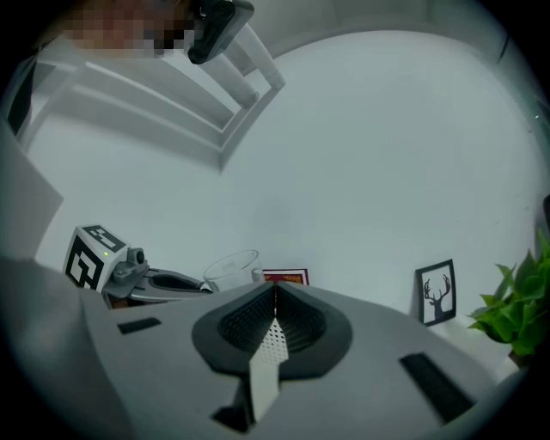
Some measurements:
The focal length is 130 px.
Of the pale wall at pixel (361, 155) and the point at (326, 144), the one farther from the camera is the point at (326, 144).
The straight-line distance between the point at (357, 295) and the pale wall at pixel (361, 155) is 47.8 cm.
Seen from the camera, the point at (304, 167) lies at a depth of 47.6 cm.
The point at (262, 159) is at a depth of 57.2 cm.
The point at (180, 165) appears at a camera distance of 49.4 cm.
